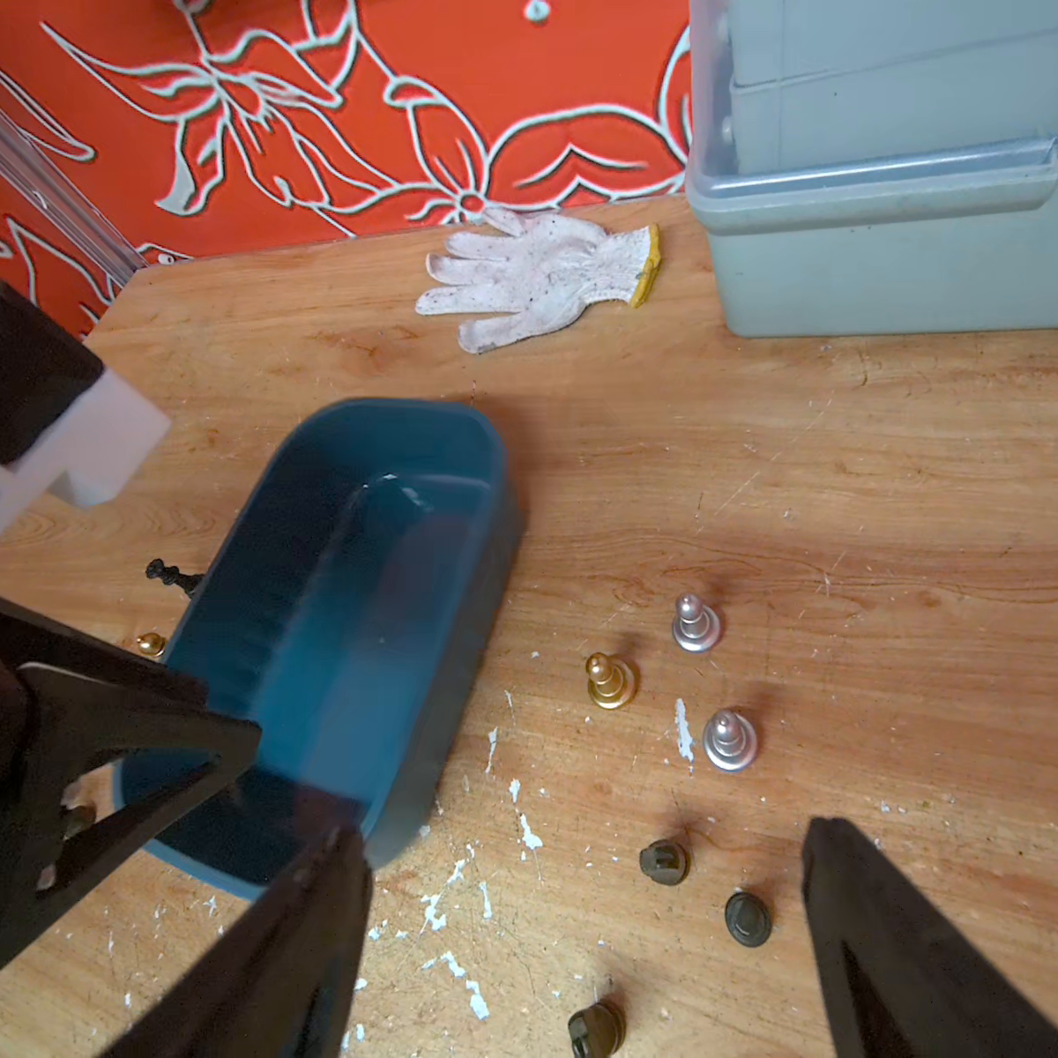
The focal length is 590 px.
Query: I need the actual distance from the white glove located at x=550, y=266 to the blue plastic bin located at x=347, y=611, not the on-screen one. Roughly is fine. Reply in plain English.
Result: As the crow flies, the white glove located at x=550, y=266 to the blue plastic bin located at x=347, y=611 is 30 cm.
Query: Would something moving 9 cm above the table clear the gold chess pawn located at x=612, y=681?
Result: yes
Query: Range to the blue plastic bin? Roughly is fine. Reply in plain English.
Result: The distance between the lens and the blue plastic bin is 38 cm.
